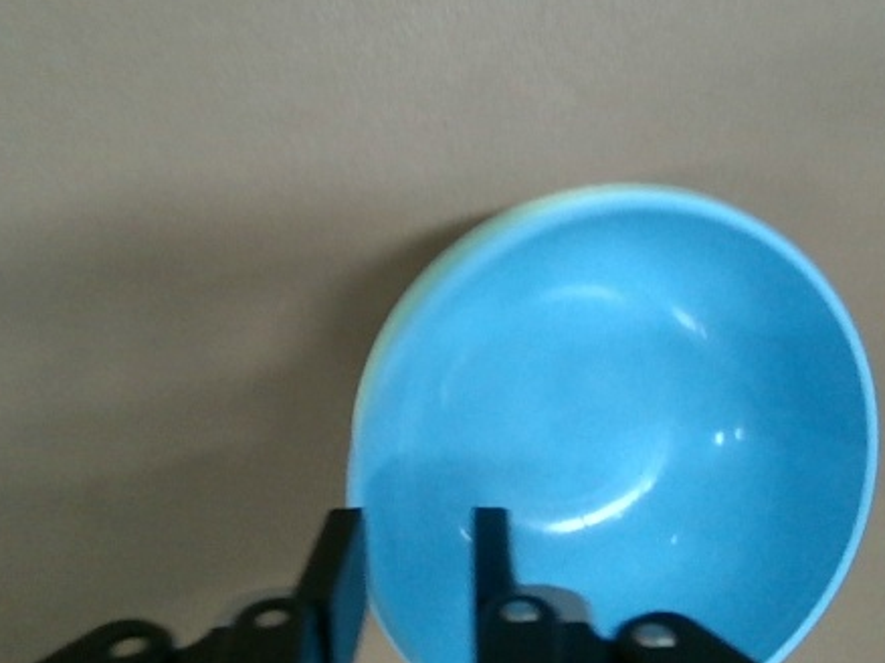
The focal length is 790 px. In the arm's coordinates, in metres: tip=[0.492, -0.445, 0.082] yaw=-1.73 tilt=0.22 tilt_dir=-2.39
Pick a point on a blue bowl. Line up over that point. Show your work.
Blue bowl: pixel (625, 411)
Spot straight below the gripper: (403, 471)
Gap right in the image ≈ 0.069 m
Gap up in the image ≈ -0.001 m
Image right, in the arm's axes = (cos(yaw), sin(yaw)) = (cos(-1.73), sin(-1.73)) = (-0.159, -0.987)
Image up, in the arm's axes = (-sin(yaw), cos(yaw)) = (0.987, -0.159)
Move = gap right · image right + gap up · image up = 0.069 · (-0.159, -0.987) + (-0.001) · (0.987, -0.159) = (-0.012, -0.068) m
Target = tip + move = (0.492, -0.445) + (-0.012, -0.068) = (0.480, -0.513) m
Length of the move = √((-0.012)² + (-0.068)²) = 0.069 m
Lined up before the move (within 0.02 m)? 0.069 ≥ 0.02, so no
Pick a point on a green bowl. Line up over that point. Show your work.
Green bowl: pixel (467, 247)
Spot straight below the gripper: (403, 471)
Gap right in the image ≈ 0.018 m
Gap up in the image ≈ 0.057 m
Image right, in the arm's axes = (cos(yaw), sin(yaw)) = (cos(-1.73), sin(-1.73)) = (-0.159, -0.987)
Image up, in the arm's axes = (-sin(yaw), cos(yaw)) = (0.987, -0.159)
Move = gap right · image right + gap up · image up = 0.018 · (-0.159, -0.987) + 0.057 · (0.987, -0.159) = (0.053, -0.027) m
Target = tip + move = (0.492, -0.445) + (0.053, -0.027) = (0.545, -0.472) m
Length of the move = √(0.053² + (-0.027)²) = 0.059 m
Lined up before the move (within 0.02 m)? 0.059 ≥ 0.02, so no
